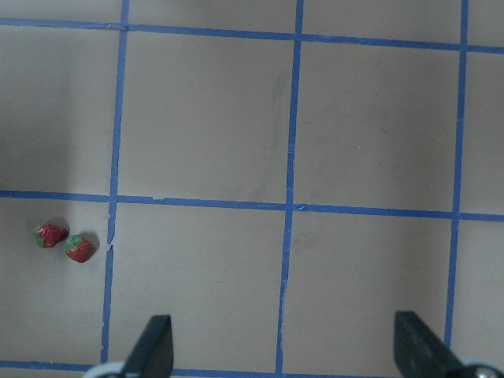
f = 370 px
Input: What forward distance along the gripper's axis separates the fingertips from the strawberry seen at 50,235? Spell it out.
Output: three hundred sixteen millimetres
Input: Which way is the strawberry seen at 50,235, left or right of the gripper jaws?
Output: left
